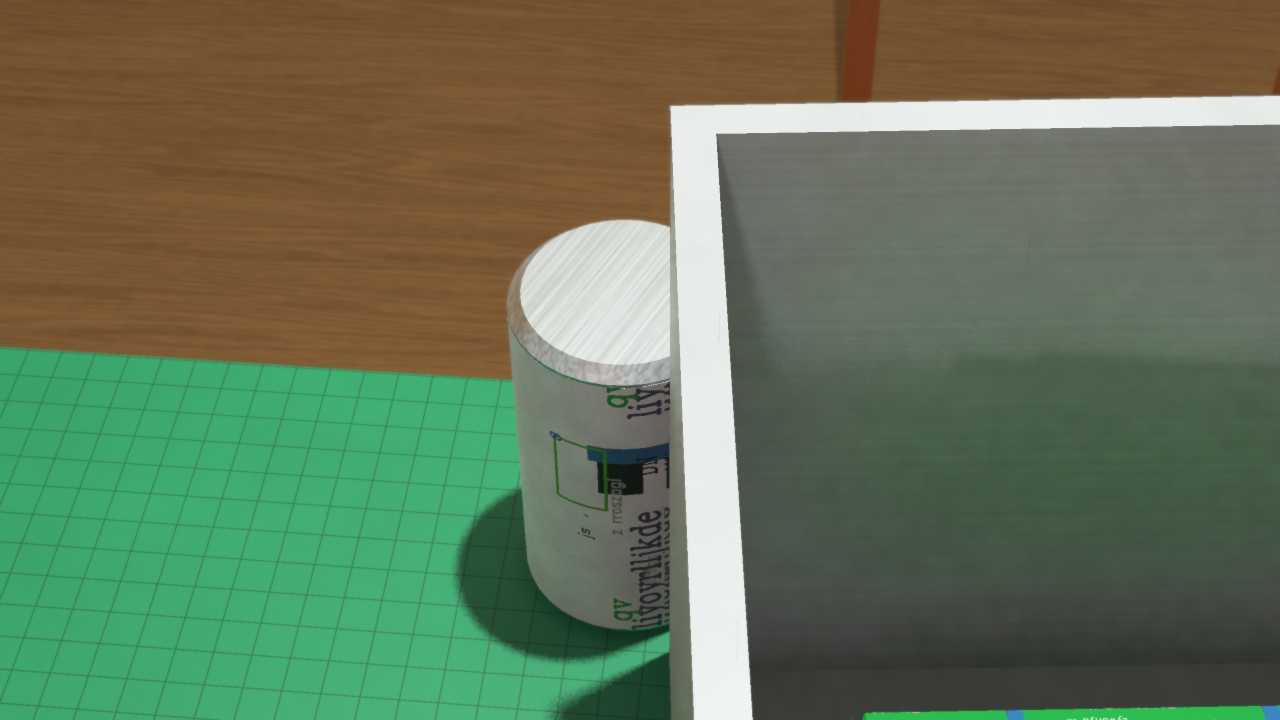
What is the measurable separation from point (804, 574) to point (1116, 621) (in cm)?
9.9

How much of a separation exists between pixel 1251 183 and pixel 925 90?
4.750 ft

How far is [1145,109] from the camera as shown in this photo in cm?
46.4

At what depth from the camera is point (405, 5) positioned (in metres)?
1.998

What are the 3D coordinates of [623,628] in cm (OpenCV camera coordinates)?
(-0.5, 8.4, 62.6)

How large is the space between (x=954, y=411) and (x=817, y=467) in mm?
42

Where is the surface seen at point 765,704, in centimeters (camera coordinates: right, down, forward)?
(3.8, 10.5, 60.9)

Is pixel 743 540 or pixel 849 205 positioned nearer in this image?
pixel 849 205

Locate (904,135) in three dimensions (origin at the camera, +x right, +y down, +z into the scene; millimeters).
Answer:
(61, -52, 460)

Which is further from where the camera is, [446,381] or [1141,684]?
[446,381]

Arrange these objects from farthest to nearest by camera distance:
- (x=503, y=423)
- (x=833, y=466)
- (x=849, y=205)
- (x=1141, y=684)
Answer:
(x=503, y=423) → (x=1141, y=684) → (x=833, y=466) → (x=849, y=205)

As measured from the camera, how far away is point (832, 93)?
189.7 centimetres

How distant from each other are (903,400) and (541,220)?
1270 mm

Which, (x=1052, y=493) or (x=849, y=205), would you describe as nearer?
(x=849, y=205)

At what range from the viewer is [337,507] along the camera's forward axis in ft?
2.190

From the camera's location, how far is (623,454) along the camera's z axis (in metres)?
0.565

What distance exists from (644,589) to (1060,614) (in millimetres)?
125

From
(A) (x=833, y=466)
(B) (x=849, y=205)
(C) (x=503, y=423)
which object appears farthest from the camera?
(C) (x=503, y=423)

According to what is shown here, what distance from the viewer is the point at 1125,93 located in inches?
74.53

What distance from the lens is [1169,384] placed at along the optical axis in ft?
1.719

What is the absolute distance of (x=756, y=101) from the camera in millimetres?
1890

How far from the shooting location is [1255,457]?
0.546 m

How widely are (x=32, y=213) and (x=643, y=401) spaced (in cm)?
136.5
